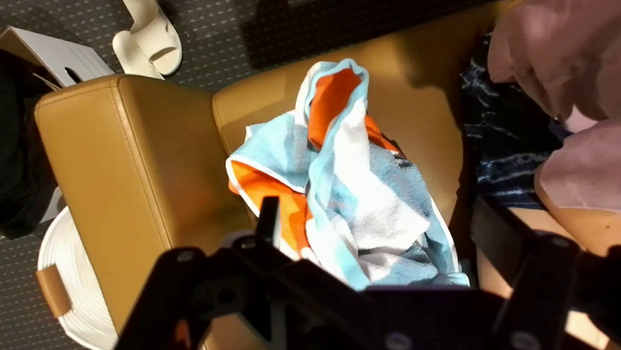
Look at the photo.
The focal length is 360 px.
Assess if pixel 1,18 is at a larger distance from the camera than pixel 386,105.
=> Yes.
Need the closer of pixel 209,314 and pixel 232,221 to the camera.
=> Pixel 209,314.
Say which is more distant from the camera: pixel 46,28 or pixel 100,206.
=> Pixel 46,28.
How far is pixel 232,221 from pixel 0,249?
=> 1103 millimeters.
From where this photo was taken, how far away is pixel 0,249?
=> 1173 millimeters.
